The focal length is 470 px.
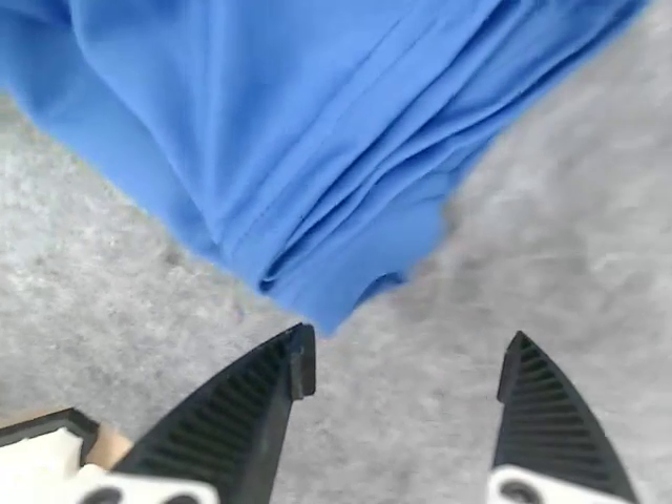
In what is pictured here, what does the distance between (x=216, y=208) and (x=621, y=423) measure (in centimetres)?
20.7

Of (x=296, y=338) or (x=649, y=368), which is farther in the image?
(x=649, y=368)

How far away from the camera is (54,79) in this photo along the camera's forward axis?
14.9 cm

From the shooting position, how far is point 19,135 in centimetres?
15.4

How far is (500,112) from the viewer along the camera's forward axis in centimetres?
16.1

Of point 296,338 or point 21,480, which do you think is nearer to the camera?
point 296,338

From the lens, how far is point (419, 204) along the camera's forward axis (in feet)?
0.53

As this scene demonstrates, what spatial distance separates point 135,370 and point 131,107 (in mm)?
101

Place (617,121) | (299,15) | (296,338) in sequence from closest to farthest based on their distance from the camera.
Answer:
1. (296,338)
2. (299,15)
3. (617,121)

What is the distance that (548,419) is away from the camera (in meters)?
0.09

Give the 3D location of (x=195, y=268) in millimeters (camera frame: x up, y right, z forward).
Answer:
(-6, -56, 176)

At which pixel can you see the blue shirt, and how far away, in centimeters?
(316,138), 15.1 centimeters

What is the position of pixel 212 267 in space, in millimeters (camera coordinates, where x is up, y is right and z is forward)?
(-5, -50, 176)

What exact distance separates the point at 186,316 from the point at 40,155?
2.90 inches

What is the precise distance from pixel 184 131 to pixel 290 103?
3.5 centimetres

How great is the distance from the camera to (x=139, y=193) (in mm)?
162

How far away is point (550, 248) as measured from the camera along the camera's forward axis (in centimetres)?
18.7

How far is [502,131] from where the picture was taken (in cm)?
16.8
